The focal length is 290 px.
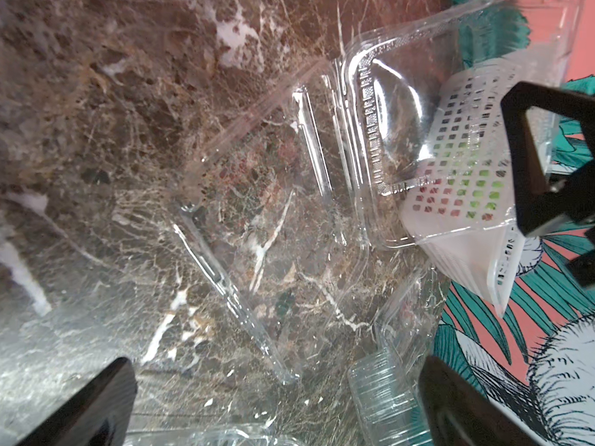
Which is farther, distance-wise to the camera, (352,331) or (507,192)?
(352,331)

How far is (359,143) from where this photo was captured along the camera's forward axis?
258 mm

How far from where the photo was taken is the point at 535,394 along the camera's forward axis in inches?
25.08

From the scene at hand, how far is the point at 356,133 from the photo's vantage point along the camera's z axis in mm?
251

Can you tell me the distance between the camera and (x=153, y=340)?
0.479 ft

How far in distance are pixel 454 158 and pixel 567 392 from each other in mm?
575

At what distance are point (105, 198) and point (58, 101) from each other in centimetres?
3.6

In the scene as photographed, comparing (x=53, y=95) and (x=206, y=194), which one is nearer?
(x=53, y=95)

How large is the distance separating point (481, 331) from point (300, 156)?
706 mm

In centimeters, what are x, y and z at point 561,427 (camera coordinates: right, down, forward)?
(48.8, 35.4, 60.8)

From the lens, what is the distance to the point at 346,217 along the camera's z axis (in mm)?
270

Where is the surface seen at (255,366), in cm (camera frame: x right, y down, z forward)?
(-3.1, 9.7, 21.6)

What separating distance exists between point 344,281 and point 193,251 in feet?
0.583

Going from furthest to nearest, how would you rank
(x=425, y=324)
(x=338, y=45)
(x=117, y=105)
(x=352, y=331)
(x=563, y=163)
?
(x=563, y=163), (x=425, y=324), (x=352, y=331), (x=338, y=45), (x=117, y=105)

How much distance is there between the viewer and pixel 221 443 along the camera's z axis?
20.5cm

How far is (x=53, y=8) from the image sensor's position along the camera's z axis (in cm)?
8.8

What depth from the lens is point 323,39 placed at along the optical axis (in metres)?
0.193

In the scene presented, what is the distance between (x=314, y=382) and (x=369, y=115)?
0.785 ft

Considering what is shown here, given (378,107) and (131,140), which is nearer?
(131,140)

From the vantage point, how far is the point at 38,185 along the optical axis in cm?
9.6

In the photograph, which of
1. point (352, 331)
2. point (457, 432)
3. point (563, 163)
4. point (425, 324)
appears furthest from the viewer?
point (563, 163)

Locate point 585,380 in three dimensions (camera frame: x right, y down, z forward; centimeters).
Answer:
(53.4, 27.3, 60.8)

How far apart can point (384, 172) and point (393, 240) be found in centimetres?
9.8
